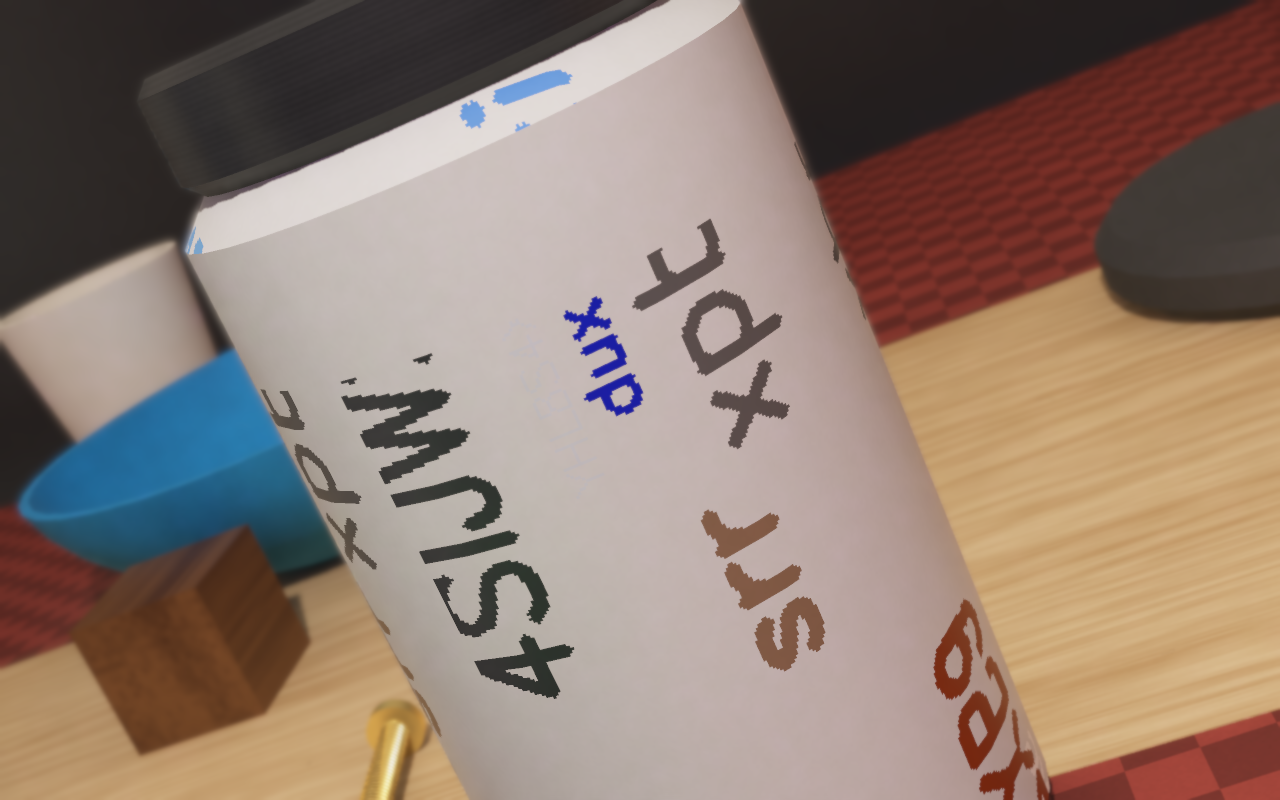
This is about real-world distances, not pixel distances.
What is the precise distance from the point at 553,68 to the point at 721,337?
0.03m

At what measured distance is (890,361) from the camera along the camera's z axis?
0.43 m

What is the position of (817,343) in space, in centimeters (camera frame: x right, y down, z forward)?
(2.0, -0.7, 19.6)

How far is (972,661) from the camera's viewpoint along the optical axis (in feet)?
0.70

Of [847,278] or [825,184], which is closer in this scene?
[847,278]

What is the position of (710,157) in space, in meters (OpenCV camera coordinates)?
(0.008, -0.027, 0.186)

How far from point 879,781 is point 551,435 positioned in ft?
0.19

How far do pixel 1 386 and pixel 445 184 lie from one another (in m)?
0.76

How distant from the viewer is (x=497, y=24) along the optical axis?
17.5 centimetres

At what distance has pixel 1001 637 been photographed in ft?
0.93

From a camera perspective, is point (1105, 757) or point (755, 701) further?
point (1105, 757)

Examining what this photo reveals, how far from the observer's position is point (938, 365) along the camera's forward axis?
1.368ft

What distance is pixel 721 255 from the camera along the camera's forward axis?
7.33 inches

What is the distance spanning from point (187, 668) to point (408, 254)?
236 millimetres

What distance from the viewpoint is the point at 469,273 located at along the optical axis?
0.583 ft

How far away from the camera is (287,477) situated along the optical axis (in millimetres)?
421

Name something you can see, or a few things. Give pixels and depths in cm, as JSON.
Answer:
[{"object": "block", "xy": [192, 641], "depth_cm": 38.4}]
